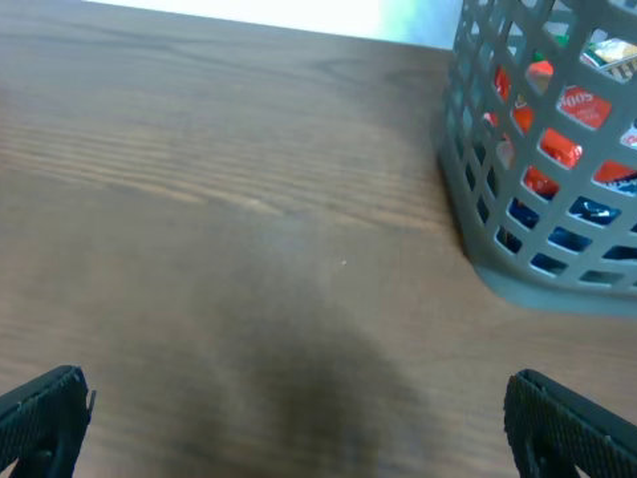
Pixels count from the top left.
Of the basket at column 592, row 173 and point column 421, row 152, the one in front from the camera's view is the basket at column 592, row 173.
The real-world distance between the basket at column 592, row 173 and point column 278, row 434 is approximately 195 mm.
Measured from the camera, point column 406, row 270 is 304 mm away.
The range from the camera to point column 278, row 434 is 218 mm.
